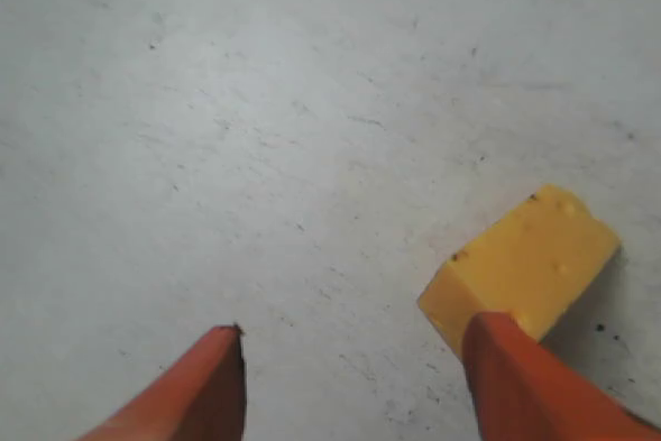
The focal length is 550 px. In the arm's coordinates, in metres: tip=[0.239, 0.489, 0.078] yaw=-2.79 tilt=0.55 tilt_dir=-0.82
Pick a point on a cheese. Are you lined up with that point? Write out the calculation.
Cheese: pixel (525, 259)
Going straight down, the gripper lands at: (407, 338)
Gap right in the picture: about 0.040 m
Gap up in the picture: about 0.027 m
Picture right, in the arm's axes = (cos(yaw), sin(yaw)) = (cos(-2.79), sin(-2.79)) = (-0.939, -0.344)
Picture up, in the arm's axes = (-sin(yaw), cos(yaw)) = (0.344, -0.939)
Move = gap right * picture right + gap up * picture up = 0.040 * (-0.939, -0.344) + 0.027 * (0.344, -0.939) = (-0.028, -0.039) m
New position = tip + move = (0.239, 0.489) + (-0.028, -0.039) = (0.211, 0.450) m
Distance to move = sqrt((-0.028)^2 + (-0.039)^2) = 0.048 m
Lined up (within 0.02 m)? 0.048 >= 0.02, so no
